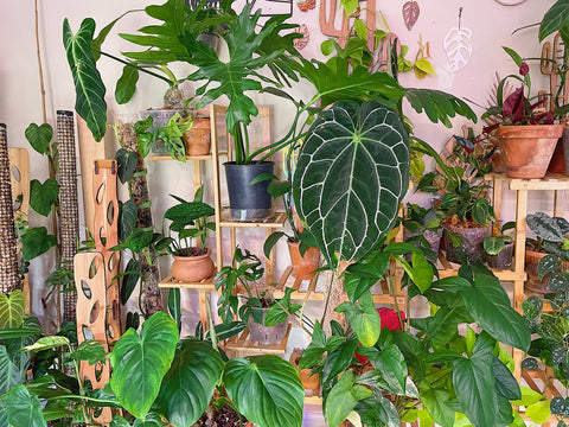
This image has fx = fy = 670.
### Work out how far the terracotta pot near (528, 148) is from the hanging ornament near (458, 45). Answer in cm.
42

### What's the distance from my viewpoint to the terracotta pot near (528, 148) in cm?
186

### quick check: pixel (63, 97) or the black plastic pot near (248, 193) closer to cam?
black plastic pot near (248, 193)

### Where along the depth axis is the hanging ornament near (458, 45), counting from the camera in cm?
207

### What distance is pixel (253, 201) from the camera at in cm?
191

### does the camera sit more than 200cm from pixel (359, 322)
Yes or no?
no

